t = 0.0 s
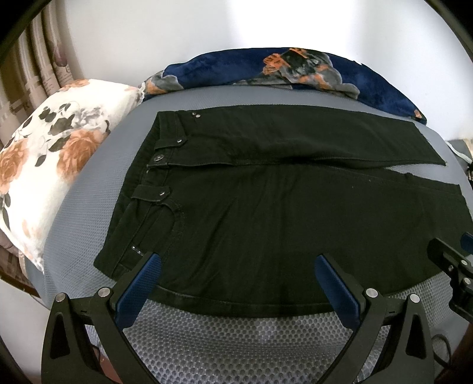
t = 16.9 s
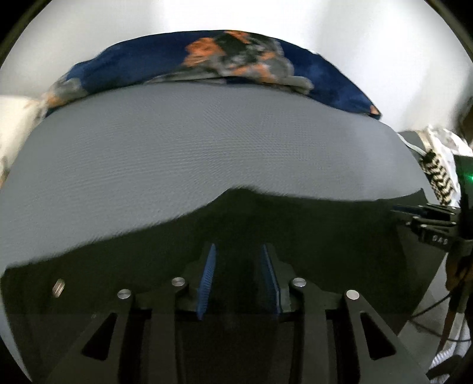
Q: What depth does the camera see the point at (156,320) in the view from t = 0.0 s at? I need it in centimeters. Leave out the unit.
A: 14.6
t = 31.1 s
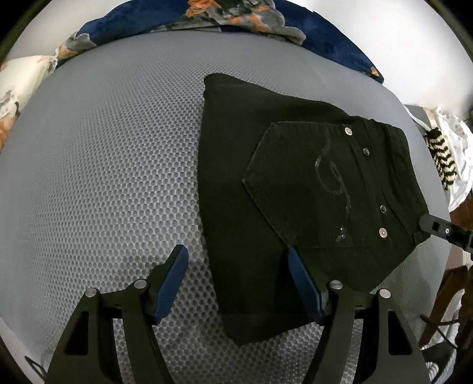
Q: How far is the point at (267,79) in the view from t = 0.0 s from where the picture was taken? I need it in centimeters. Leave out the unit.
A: 42.1
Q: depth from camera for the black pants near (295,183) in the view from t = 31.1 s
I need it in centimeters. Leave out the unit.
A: 12.7
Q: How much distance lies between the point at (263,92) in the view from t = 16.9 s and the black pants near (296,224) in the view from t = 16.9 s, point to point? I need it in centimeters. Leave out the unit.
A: 31.5
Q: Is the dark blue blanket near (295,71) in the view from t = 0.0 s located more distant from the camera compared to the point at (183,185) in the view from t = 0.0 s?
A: yes
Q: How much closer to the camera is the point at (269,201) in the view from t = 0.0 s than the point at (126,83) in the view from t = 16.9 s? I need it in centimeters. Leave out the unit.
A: 5.6
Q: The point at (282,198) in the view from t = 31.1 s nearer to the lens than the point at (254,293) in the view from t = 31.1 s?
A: no
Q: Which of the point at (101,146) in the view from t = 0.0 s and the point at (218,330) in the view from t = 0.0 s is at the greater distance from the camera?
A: point at (101,146) in the view from t = 0.0 s
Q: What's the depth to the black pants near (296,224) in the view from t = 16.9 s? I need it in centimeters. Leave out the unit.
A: 15.1
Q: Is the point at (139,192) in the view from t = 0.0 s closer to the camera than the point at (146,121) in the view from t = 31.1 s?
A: no
